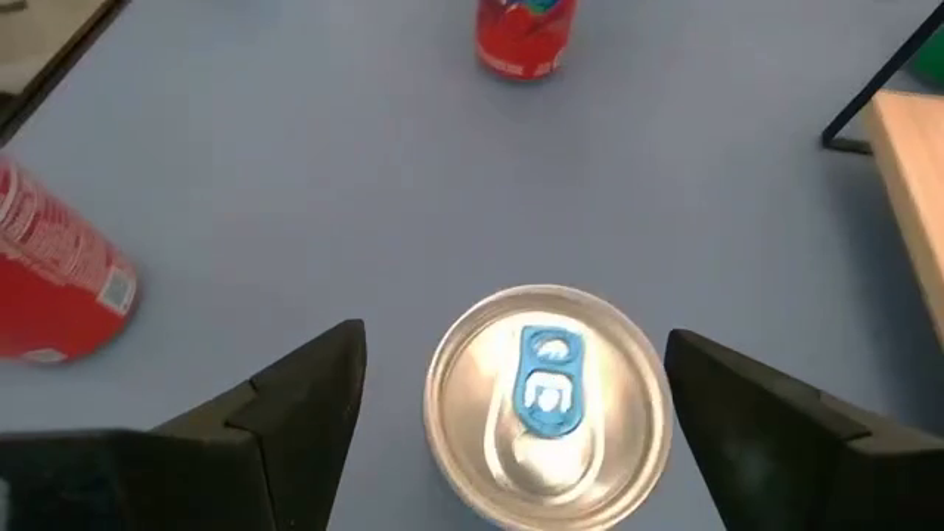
fingertips to the red can located at (522, 27), forward component along the gripper's axis only? Report lengths in cm. Tell me briefly. Roughly 24.0 cm ahead of the tips.
What's the distance from the claw tips to the silver can located at (549, 403)? Report lengths in cm. Tell me briefly. 1.4 cm in a straight line.
Is the red can located at (522, 27) higher or lower than the gripper's aim point in the wrist camera, and by what distance? Report lengths in cm. Tell me briefly. Roughly 9.2 cm up.
